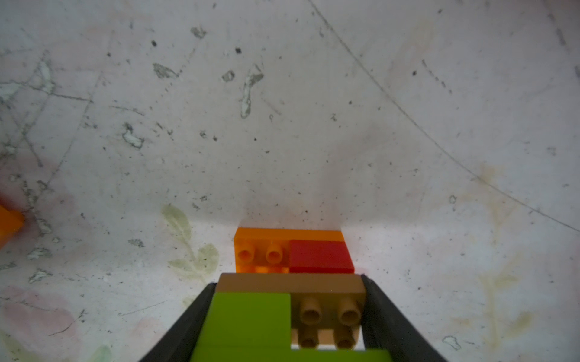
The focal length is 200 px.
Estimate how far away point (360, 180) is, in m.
0.11
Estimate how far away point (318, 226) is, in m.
0.12
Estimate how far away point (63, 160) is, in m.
0.11
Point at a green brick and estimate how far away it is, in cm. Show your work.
Location: (246, 318)
Edges: (205, 319), (290, 321)
Size in pixels = sqrt((290 - 205)^2 + (321 - 319)^2) = 85 px
Actual size ≈ 3.1 cm
Distance = focal length * actual size / size in pixels = 200 * 3.1 / 85 = 7.3 cm
